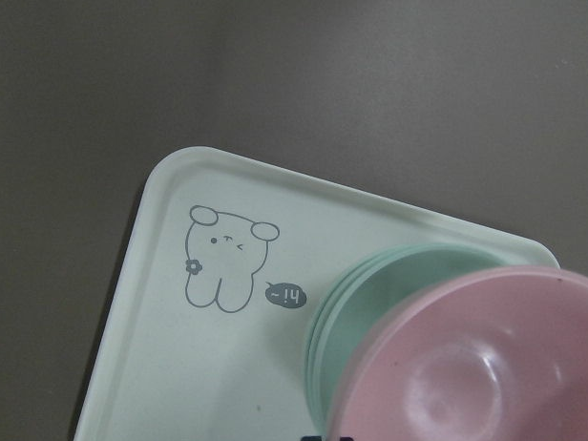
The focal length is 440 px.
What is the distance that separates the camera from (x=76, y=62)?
279 millimetres

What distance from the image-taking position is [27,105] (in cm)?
27.0

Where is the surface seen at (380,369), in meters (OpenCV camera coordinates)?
(0.039, 0.068, 0.201)

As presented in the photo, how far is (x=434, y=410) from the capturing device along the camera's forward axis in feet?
0.69

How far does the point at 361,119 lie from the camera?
0.32 m

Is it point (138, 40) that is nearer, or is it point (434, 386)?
point (434, 386)

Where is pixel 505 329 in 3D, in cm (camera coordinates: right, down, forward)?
(9.8, 5.0, 20.4)

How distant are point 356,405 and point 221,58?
231mm

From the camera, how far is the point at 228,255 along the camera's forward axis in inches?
11.30

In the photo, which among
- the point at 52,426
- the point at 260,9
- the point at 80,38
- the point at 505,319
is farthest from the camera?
the point at 260,9

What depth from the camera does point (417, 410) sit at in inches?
8.27

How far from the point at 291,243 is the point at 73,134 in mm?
153

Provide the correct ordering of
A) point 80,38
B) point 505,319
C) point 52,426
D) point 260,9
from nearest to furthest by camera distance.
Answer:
point 505,319
point 52,426
point 80,38
point 260,9

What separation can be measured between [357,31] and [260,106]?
0.311 ft

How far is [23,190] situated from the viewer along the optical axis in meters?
0.27

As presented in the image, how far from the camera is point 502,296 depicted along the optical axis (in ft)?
0.63

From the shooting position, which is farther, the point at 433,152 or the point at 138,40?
the point at 433,152

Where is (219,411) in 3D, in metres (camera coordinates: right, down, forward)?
(-0.047, 0.119, 0.276)

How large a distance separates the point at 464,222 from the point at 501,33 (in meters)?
0.16

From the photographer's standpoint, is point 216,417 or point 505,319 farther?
point 216,417

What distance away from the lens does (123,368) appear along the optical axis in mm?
266

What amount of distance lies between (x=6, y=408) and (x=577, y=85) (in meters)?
0.47

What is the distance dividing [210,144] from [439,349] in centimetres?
18.6
